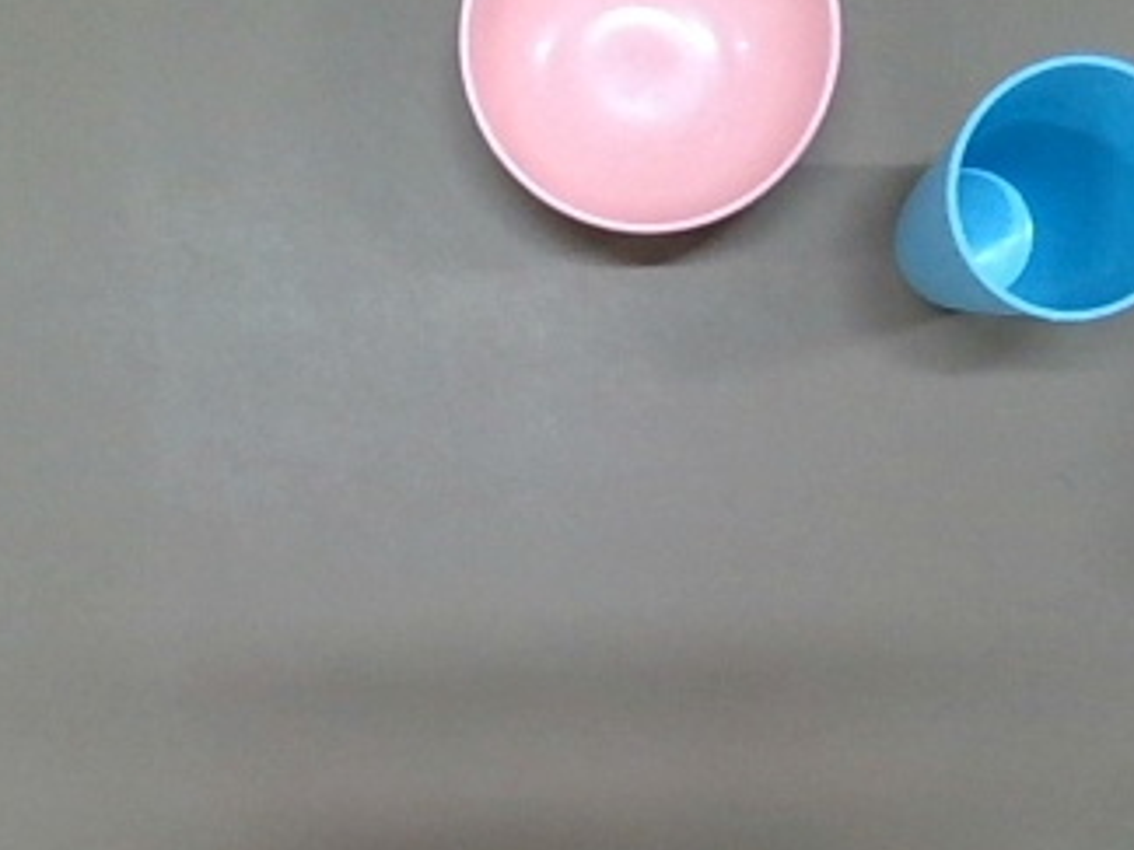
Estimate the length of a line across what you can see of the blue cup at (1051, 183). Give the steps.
Physical span: about 9.1 cm
Opposite edges: (1051, 61), (1051, 320)
Span in the image = 320 - 61 = 259 px
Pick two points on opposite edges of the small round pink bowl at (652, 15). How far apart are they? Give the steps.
Physical span: about 13.4 cm
Opposite edges: (460, 36), (838, 36)
Span in the image = 838 - 460 = 378 px
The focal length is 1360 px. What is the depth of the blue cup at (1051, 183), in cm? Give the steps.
Distance = focal length * physical span / span in the image = 1360 * 9.1 / 259 = 47.8 cm
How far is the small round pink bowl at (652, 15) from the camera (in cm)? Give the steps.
Distance = focal length * physical span / span in the image = 1360 * 13.4 / 378 = 48.2 cm
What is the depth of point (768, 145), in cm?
49.4
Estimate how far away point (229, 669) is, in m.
0.557
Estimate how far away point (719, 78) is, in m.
0.512
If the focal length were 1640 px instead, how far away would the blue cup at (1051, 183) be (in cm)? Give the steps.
Distance = focal length * physical span / span in the image = 1640 * 9.1 / 259 = 57.6 cm
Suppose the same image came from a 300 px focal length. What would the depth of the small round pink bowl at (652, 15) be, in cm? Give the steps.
Distance = focal length * physical span / span in the image = 300 * 13.4 / 378 = 10.6 cm
